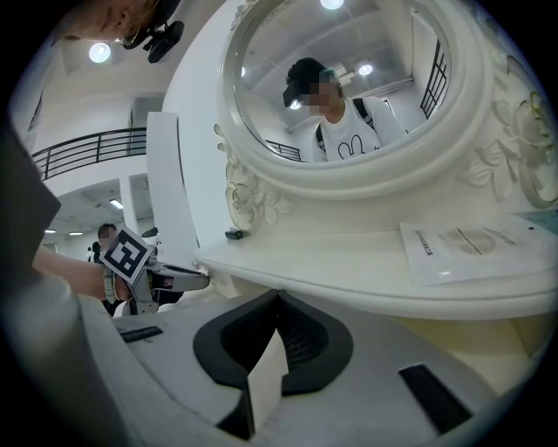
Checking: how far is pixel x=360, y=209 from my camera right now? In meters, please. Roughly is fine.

around 0.15 m

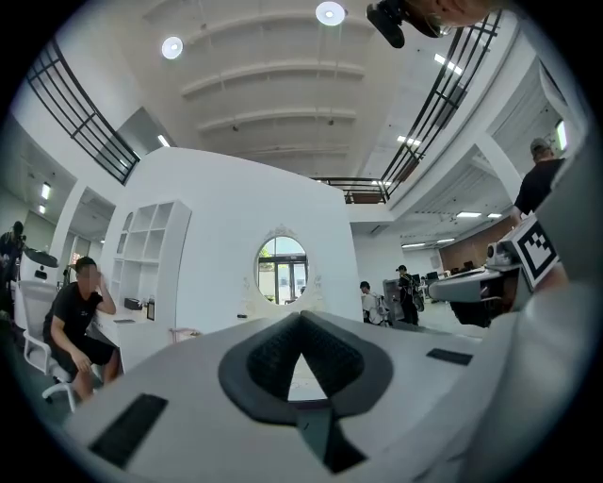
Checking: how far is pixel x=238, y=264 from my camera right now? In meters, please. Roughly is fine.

around 1.16 m

